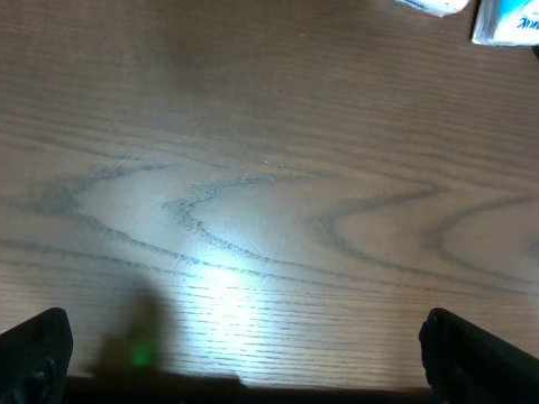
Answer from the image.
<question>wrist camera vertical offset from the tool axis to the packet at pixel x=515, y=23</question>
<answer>Up: 0.074 m</answer>
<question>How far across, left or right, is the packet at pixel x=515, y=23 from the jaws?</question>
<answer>Right: 0.175 m</answer>
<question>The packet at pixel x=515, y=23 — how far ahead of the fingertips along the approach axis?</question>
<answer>Around 0.188 m</answer>
